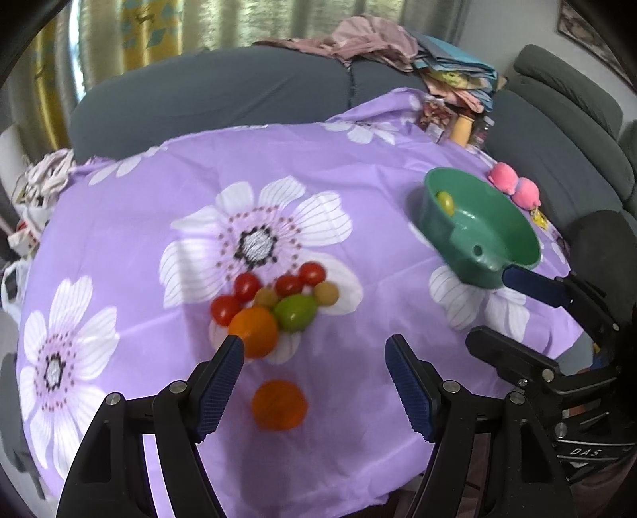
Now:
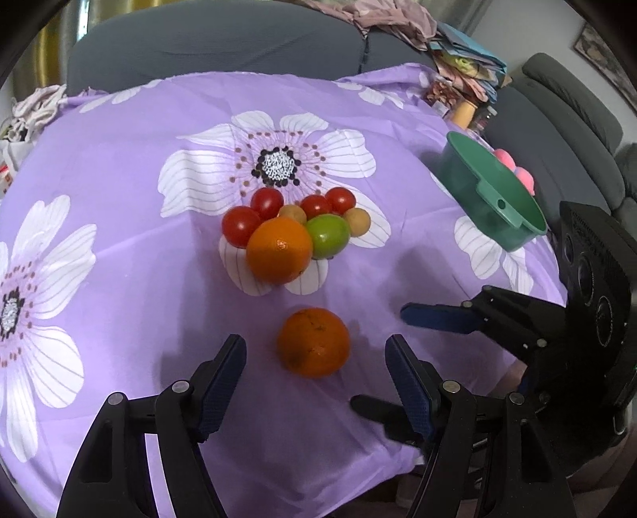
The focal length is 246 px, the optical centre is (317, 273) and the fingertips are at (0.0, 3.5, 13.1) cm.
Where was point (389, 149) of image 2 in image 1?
[367, 204]
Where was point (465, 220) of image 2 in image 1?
[441, 271]
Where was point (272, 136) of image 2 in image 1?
[250, 216]
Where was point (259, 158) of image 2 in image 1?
[240, 241]
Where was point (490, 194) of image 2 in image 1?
[465, 242]
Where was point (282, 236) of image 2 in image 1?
[249, 327]
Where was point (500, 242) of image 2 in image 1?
[483, 284]
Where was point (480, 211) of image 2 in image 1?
[459, 257]
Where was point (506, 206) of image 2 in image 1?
[483, 252]
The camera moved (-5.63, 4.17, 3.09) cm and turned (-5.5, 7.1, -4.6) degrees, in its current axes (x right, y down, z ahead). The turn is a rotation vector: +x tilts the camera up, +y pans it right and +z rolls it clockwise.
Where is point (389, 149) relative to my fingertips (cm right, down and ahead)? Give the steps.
Match in image 1: (367, 204)
Lens distortion: too large to triangulate
Depth by eye ≈ 27.6 cm
Right of the camera ≈ 9.2 cm
Down from the camera ≈ -15.9 cm
From the fingertips = (right, down, depth) − fingertips = (9.2, -15.9, 27.6) − (0.0, 3.5, 13.1) = (9.2, -19.4, 14.5) cm
If I closed now, would that point be between the fingertips? no
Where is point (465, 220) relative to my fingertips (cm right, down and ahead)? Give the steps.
Match in image 1: (441, 271)
Lens distortion: too large to triangulate
Depth by eye ≈ 23.2 cm
Right of the camera ≈ 16.3 cm
Down from the camera ≈ -5.8 cm
From the fingertips = (right, down, depth) − fingertips = (16.3, -5.8, 23.2) − (0.0, 3.5, 13.1) = (16.3, -9.3, 10.1) cm
If I closed now, would that point be between the fingertips? no
